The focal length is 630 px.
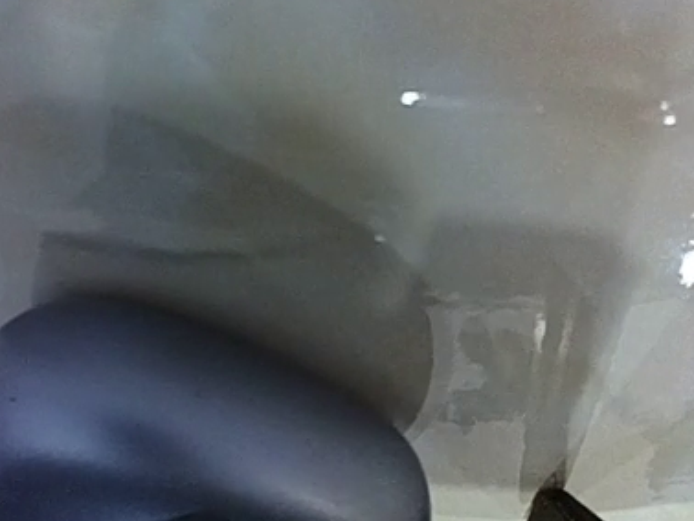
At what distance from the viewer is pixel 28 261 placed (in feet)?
0.23

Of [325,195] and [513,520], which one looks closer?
[325,195]

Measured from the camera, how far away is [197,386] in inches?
2.56

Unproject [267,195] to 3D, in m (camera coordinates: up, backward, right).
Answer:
(0.006, -0.059, -0.008)

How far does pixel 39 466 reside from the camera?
6.2 centimetres

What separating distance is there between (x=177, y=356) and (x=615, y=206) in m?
0.05

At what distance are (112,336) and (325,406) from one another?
2.6 centimetres

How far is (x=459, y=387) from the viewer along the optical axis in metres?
0.08

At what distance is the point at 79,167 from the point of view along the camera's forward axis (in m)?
0.06

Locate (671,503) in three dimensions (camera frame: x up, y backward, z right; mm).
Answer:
(-46, -101, 61)

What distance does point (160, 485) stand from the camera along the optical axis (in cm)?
6.2

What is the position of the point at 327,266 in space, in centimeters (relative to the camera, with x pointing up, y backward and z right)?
(-0.1, -6.5, -0.2)

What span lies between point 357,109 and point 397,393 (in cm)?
4.1

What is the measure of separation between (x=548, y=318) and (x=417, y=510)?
3.1cm

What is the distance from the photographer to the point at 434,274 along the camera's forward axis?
2.55 inches

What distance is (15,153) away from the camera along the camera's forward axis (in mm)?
58

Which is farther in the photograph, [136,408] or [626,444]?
[626,444]

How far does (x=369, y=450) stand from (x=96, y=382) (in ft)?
0.11

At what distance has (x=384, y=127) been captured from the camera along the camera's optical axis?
5.3cm

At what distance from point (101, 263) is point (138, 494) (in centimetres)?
2.6

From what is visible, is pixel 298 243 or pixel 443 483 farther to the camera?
pixel 443 483
